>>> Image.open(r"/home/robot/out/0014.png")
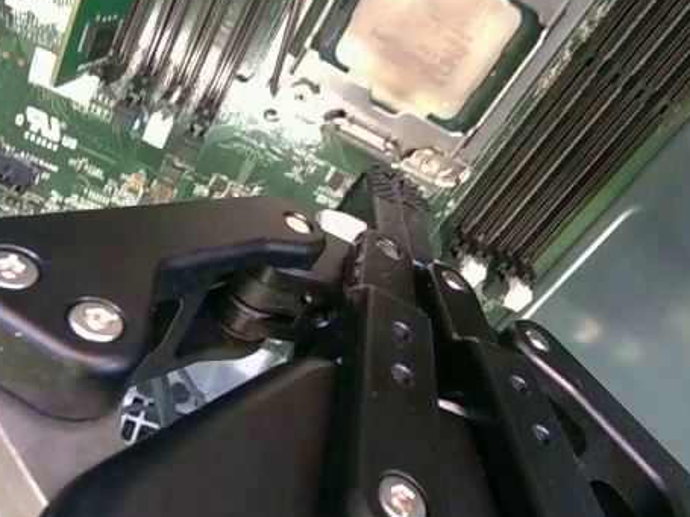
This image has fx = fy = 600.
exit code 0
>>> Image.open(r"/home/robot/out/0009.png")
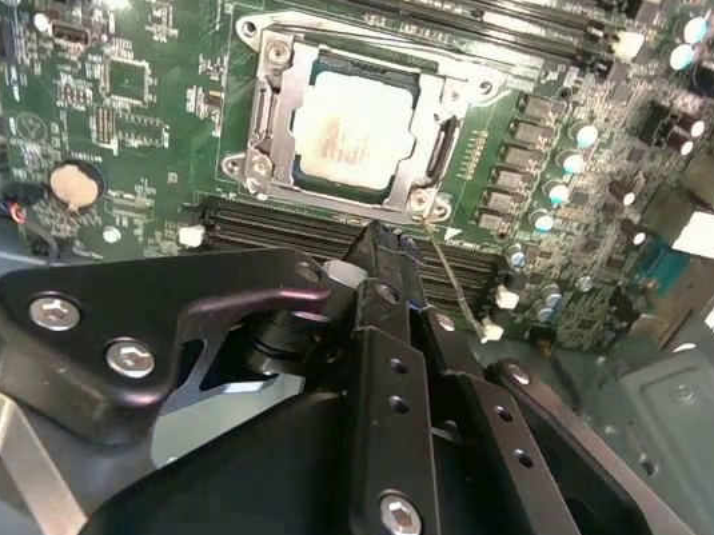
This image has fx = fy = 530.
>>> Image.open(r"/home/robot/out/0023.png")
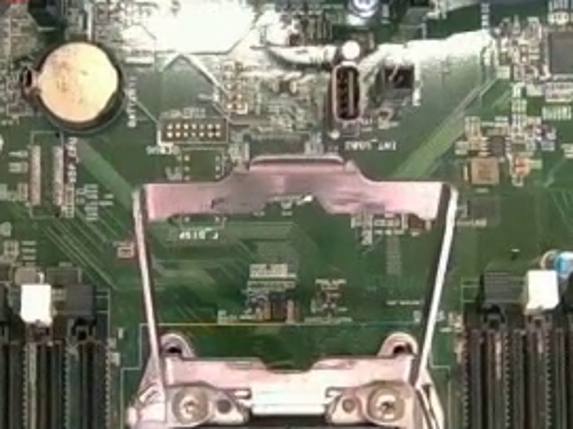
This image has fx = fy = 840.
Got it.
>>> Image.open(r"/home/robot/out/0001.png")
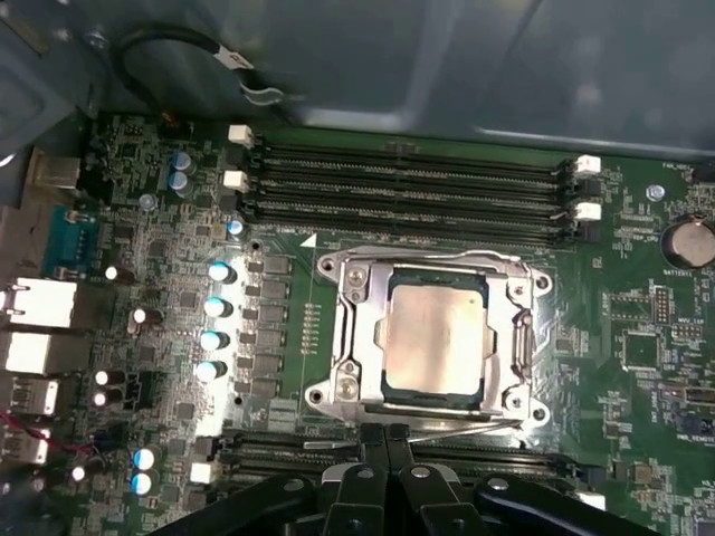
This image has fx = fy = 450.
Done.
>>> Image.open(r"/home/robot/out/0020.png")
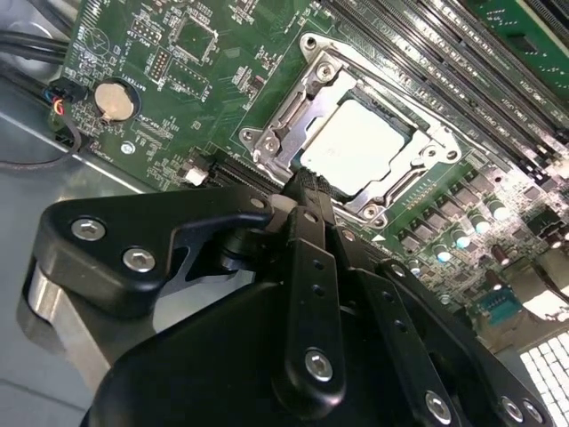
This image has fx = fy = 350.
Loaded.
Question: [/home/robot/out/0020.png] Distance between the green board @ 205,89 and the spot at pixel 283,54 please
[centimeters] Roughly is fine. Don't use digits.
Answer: four centimetres

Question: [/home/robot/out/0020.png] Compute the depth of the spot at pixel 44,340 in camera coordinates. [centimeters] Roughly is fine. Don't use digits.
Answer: eight centimetres

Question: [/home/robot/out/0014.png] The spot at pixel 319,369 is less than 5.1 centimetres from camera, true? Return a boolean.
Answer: false

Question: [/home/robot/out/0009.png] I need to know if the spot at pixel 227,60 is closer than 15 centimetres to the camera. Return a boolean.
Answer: false

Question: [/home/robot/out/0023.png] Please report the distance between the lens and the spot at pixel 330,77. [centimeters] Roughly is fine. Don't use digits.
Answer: twenty centimetres

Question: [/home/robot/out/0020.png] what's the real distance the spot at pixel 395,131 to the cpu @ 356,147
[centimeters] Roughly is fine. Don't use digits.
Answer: two centimetres

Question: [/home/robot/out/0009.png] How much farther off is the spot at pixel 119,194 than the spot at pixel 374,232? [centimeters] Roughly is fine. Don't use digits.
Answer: eight centimetres

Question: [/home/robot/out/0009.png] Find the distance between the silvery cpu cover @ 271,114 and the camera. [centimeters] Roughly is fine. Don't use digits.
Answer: twenty-one centimetres

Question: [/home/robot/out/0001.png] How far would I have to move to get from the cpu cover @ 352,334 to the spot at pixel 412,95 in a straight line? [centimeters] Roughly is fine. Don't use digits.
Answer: ten centimetres

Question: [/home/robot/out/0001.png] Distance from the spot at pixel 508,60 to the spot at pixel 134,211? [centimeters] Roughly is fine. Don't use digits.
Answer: sixteen centimetres

